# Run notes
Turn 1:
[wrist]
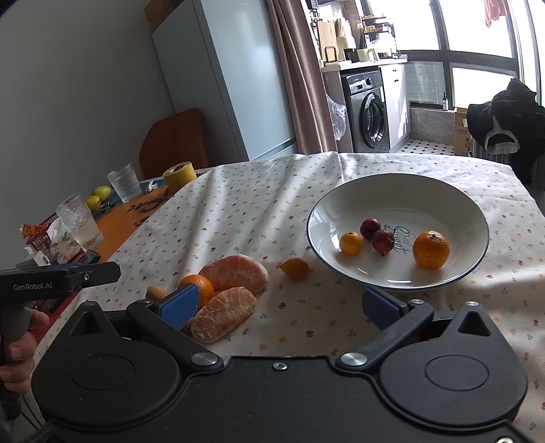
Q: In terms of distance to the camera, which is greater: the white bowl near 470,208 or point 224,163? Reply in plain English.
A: I think point 224,163.
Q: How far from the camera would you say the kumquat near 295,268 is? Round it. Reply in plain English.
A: Its depth is about 26 cm.
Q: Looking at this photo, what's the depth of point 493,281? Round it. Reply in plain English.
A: It's roughly 18 cm from the lens.
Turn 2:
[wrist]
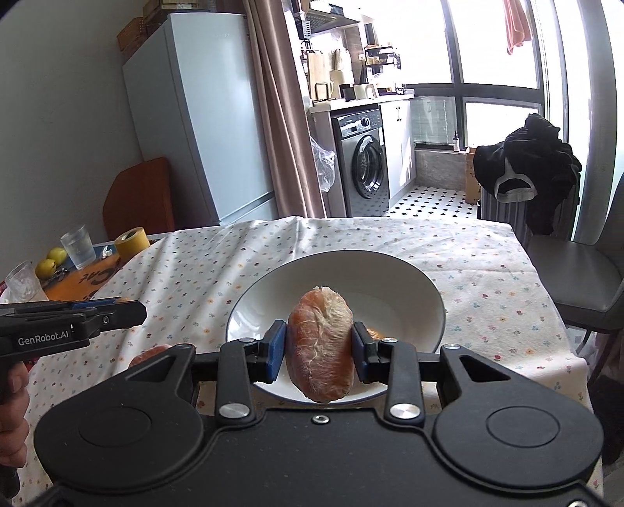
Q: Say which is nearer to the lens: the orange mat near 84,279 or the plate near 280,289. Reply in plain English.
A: The closer one is the plate.
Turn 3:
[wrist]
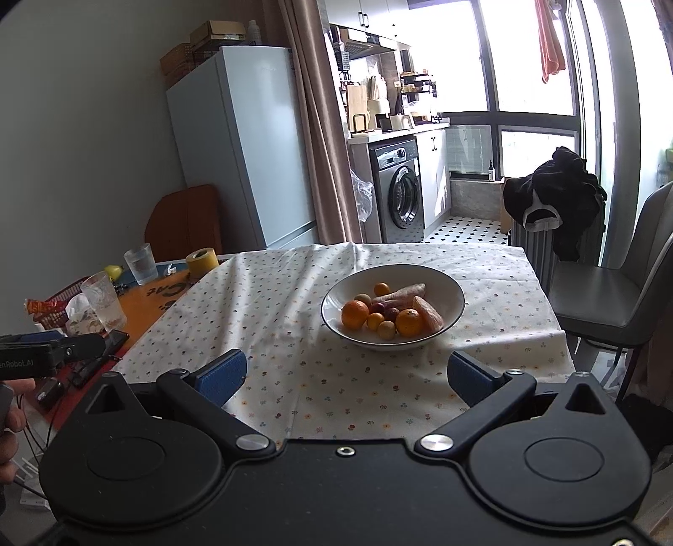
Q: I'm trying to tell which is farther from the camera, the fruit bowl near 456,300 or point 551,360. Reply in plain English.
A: The fruit bowl near 456,300 is farther.
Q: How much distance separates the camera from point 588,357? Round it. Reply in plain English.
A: Its depth is about 115 cm.
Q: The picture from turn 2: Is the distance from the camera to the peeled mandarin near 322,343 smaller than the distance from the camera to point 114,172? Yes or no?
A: yes
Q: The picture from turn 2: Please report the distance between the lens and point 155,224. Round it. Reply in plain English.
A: About 104 cm.
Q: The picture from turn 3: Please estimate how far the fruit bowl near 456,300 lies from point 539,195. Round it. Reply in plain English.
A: approx 96 cm
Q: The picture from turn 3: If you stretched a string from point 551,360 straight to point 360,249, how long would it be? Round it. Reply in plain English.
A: Somewhere around 47 cm.
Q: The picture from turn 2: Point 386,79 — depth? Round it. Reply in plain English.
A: It's about 230 cm away.
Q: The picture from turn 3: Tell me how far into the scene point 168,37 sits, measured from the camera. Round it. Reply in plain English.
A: Maybe 106 cm.
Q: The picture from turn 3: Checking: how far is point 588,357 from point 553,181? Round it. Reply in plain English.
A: Estimated: 86 cm.
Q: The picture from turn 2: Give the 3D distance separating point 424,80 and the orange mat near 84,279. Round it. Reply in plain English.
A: ~288 cm
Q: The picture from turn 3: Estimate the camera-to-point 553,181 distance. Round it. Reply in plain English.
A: Around 100 cm.
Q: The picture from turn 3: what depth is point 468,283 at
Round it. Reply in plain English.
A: About 51 cm.
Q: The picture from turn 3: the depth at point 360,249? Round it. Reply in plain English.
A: 71 cm from the camera.
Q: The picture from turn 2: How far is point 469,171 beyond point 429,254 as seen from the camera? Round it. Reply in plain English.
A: Close to 169 cm.
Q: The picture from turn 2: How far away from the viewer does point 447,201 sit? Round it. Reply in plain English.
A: Around 228 cm.
